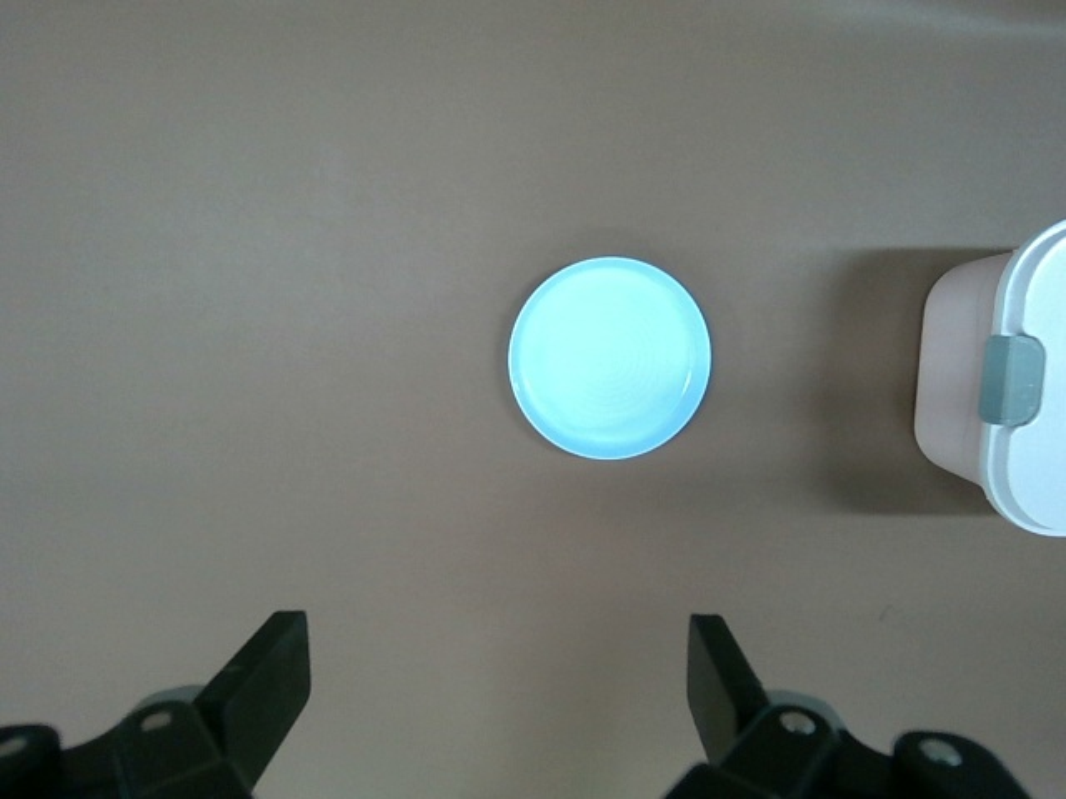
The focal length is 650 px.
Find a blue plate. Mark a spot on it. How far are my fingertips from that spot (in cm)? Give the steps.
Where the fingertips would meet: pixel (497, 650), depth ~ 16.4 cm
Blue plate: pixel (608, 357), depth ~ 60.6 cm
Forward = object depth - fingertip depth = 60.6 - 16.4 = 44.2 cm
Right of the fingertips ~ 7.6 cm
Down from the fingertips ~ -10.9 cm
Distance = sqrt(forward**2 + right**2 + down**2) = sqrt(44.2**2 + 7.6**2 + (-10.9)**2) = 46.2 cm
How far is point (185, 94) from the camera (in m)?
0.573
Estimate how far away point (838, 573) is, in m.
0.644
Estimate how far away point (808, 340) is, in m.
0.613
